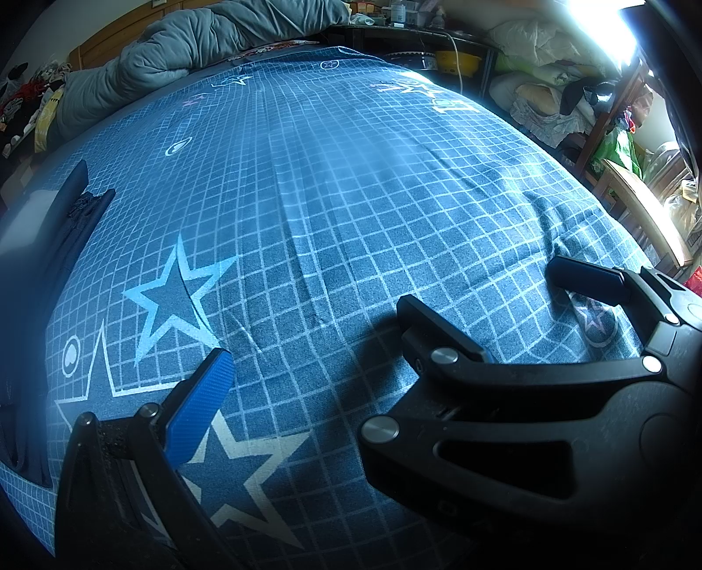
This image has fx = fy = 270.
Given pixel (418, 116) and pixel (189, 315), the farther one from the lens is pixel (418, 116).
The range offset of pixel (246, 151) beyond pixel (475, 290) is ninety-seven millimetres.
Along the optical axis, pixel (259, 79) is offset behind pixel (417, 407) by three hundred ninety-four millimetres.
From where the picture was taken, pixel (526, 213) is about one hundred sixty-six millimetres away.
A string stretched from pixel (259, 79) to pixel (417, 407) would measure seven hundred one millimetres.
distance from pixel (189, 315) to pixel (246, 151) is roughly one hundred eighty-four millimetres
